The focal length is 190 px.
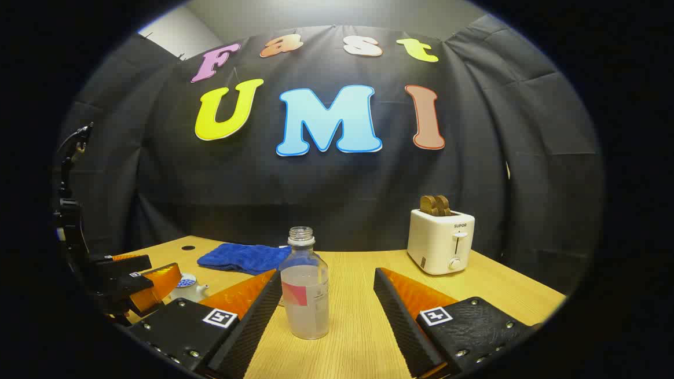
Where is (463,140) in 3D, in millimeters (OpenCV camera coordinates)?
(469, -207, 548)

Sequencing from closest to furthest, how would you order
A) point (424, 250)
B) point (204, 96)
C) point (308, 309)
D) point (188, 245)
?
point (308, 309), point (424, 250), point (188, 245), point (204, 96)

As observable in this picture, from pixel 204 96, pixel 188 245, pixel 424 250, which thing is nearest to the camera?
pixel 424 250

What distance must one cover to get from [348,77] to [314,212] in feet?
1.929

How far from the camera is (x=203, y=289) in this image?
200 mm

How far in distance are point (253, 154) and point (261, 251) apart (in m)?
0.383

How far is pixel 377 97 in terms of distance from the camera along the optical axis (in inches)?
22.82

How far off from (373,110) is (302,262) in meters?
0.588

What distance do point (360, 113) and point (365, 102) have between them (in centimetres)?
5.3

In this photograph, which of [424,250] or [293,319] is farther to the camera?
[424,250]

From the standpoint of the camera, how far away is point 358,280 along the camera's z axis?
0.377 m

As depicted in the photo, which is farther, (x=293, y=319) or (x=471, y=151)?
(x=471, y=151)

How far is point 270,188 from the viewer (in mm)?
606

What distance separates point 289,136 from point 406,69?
22.58 inches

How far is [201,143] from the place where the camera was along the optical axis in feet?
2.024

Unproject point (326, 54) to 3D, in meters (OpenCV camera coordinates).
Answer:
(-0.033, -0.673, 0.609)

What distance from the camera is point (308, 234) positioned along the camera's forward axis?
0.621 feet

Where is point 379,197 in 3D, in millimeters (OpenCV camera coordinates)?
(136, 27, 580)

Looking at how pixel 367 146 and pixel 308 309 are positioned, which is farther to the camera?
pixel 367 146

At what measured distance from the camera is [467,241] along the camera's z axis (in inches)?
12.36

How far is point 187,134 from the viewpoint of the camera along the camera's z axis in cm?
61.6

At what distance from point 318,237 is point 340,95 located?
0.569 m

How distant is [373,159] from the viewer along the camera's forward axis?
0.580 m
